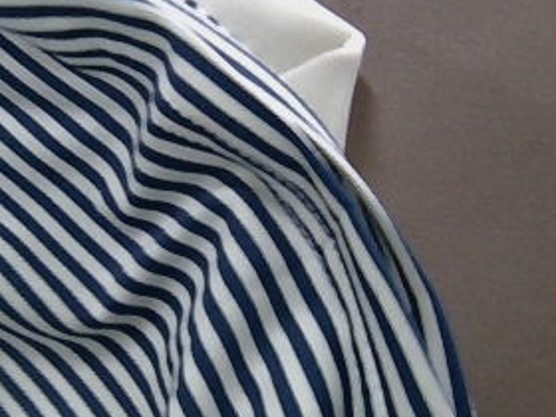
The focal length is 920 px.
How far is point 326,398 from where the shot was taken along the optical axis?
7.10 inches

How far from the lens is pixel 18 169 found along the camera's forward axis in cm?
21.7

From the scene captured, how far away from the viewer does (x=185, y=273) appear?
0.20 metres

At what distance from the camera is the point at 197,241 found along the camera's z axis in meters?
0.20

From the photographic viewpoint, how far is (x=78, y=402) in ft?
0.67

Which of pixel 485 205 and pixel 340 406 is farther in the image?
pixel 485 205

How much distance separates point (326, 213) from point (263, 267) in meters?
0.02

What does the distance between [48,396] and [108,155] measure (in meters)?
0.06

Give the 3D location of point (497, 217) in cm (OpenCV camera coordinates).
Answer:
(4.8, 0.2, 21.1)

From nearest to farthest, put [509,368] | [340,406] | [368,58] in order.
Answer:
[340,406]
[509,368]
[368,58]

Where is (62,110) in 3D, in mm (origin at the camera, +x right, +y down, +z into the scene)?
(-52, -24, 219)

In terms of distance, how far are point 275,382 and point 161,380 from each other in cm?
3.1

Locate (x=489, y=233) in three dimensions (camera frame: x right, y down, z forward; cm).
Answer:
(4.6, 0.6, 21.0)

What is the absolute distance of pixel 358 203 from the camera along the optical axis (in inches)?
7.38

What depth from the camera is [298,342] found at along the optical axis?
0.609 feet

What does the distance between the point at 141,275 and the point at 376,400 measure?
0.06 m

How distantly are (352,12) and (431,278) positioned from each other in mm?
67

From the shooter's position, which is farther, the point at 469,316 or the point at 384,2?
the point at 384,2

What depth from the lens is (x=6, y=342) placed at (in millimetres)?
209

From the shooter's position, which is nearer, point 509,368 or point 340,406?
point 340,406

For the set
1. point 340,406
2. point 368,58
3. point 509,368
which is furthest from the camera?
point 368,58

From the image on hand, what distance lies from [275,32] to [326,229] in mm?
58

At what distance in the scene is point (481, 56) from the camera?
0.22 meters
